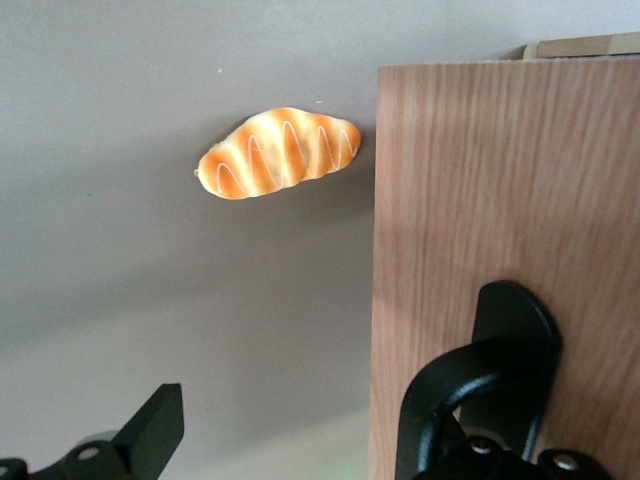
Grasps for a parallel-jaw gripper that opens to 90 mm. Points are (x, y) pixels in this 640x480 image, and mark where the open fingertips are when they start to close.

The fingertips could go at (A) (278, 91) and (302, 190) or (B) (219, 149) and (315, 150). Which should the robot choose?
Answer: A

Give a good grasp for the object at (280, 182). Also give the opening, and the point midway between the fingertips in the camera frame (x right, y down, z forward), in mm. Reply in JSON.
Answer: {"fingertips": [[266, 95], [291, 193]], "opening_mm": 83, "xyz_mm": [-36, -83, 325]}

